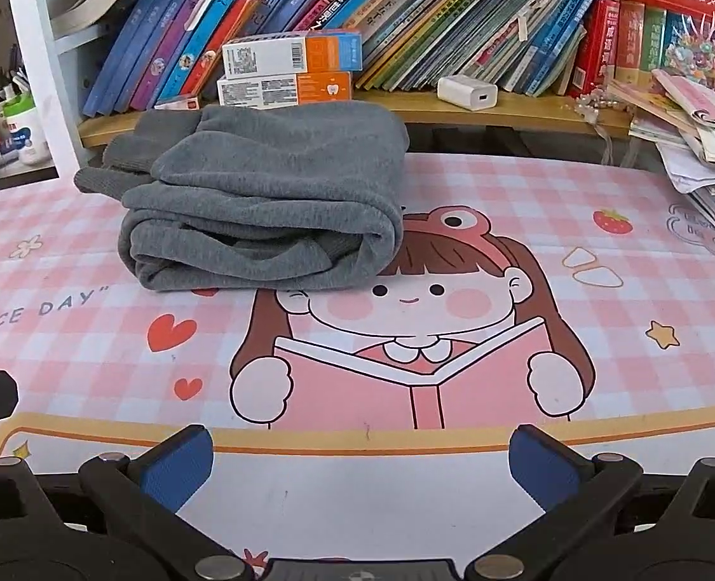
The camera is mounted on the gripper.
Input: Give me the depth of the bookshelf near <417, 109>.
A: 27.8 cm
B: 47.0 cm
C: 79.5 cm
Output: B
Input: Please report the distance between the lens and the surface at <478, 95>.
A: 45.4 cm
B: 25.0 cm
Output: A
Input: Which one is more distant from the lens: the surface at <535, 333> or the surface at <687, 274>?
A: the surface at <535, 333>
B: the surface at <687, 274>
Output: B
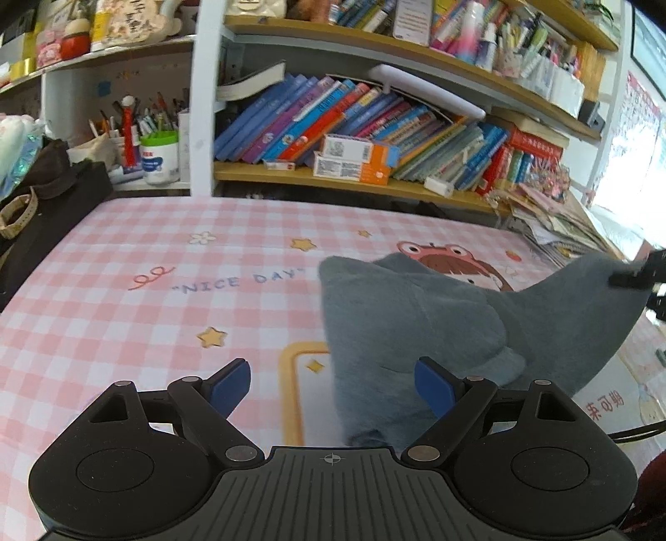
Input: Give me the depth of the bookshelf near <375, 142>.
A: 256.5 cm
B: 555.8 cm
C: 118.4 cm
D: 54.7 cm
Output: D
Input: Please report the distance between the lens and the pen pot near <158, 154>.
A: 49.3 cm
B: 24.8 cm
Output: A
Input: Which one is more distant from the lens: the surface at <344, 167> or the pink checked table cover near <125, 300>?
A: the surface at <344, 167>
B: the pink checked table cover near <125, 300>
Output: A
